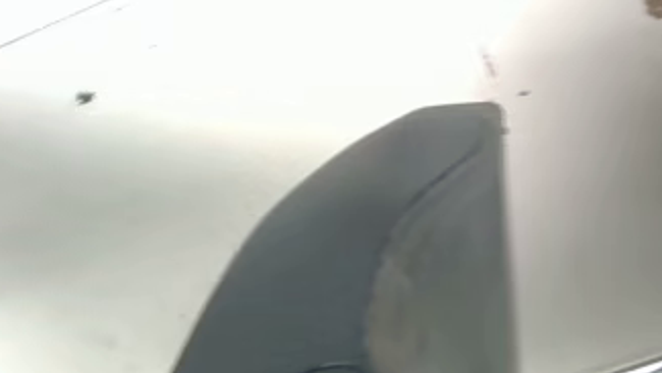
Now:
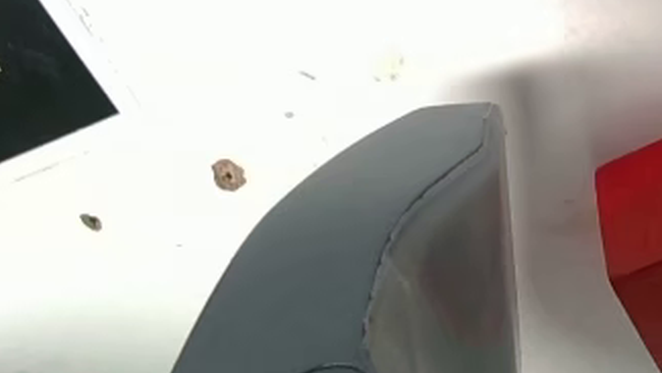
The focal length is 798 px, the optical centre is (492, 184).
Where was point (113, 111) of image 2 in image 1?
out of view
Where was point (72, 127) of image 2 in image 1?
out of view
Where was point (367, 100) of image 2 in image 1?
out of view
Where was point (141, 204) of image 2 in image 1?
out of view
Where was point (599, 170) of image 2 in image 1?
out of view
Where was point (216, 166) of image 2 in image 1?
out of view
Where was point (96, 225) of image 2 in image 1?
out of view
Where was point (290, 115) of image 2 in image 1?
out of view
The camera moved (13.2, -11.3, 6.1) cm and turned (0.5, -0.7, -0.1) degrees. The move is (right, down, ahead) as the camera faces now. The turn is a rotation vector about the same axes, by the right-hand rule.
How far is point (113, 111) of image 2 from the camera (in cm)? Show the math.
Match in image 1: out of view, so can't triangulate
Estimated depth ~ 17.2 cm
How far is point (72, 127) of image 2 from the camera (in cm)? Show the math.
Match in image 1: out of view, so can't triangulate
Estimated depth ~ 17.5 cm
